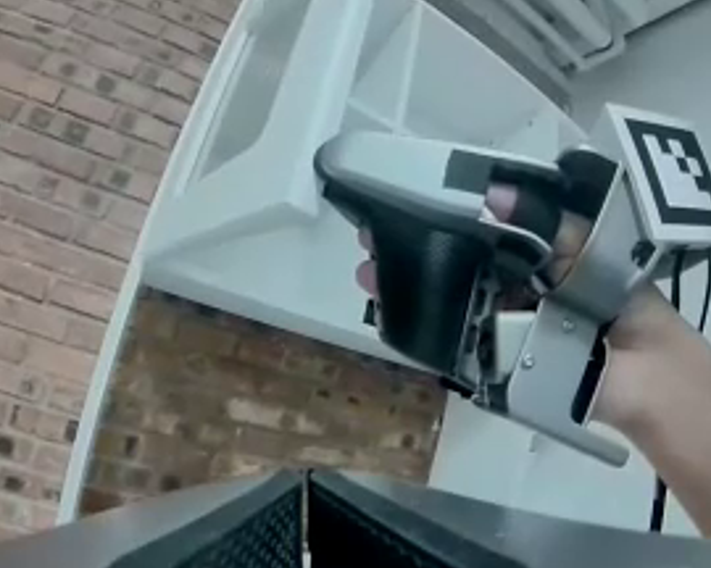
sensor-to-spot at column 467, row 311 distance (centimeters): 19.6
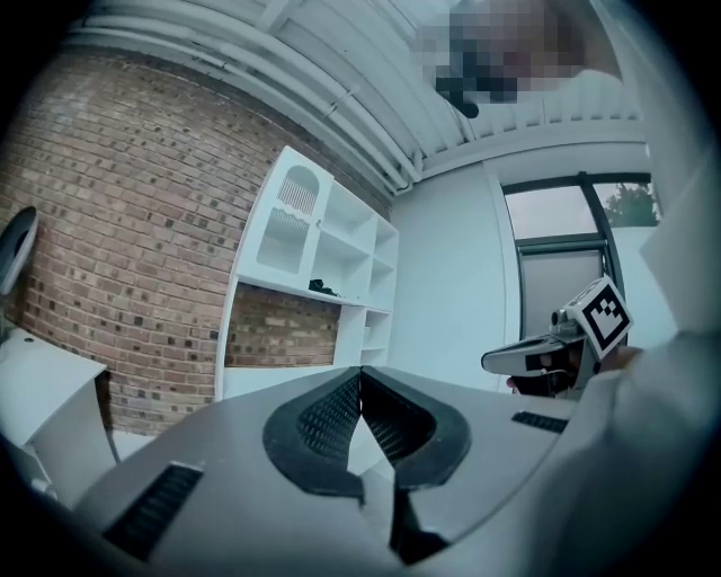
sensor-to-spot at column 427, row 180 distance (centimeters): 163.9
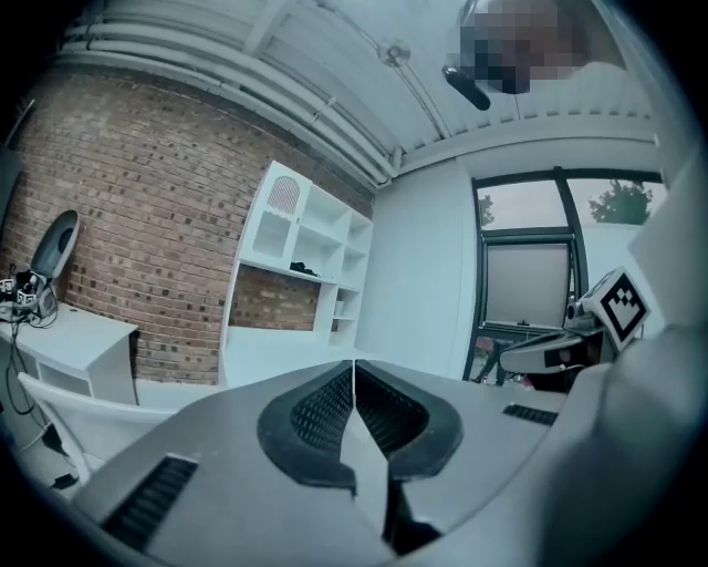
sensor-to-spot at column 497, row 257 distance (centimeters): 124.9
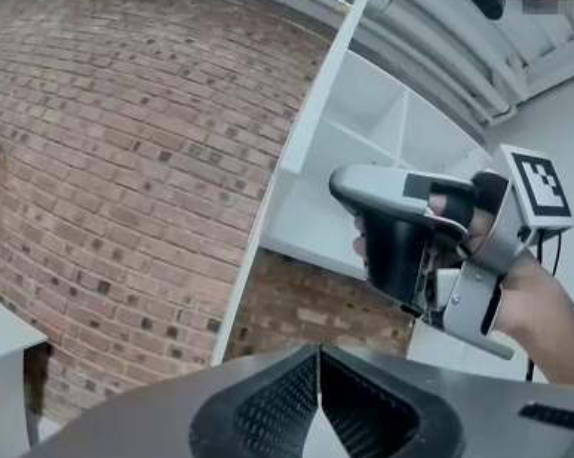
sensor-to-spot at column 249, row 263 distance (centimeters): 44.3
